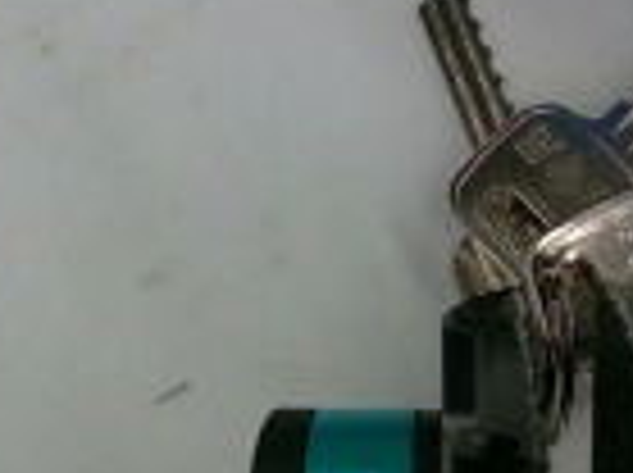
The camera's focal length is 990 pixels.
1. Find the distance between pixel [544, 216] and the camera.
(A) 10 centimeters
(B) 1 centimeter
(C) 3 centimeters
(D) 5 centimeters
(A)
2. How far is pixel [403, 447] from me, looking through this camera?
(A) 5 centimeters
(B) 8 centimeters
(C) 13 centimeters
(B)
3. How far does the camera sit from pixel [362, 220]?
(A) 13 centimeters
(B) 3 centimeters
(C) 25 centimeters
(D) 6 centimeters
(A)
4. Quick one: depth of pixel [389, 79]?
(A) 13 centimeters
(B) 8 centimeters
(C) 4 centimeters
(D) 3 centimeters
(A)
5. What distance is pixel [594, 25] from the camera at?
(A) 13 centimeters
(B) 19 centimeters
(A)
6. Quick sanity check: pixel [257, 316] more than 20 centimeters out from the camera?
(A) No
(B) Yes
(A)
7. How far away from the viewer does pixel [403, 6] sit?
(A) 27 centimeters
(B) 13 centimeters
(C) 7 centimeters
(B)
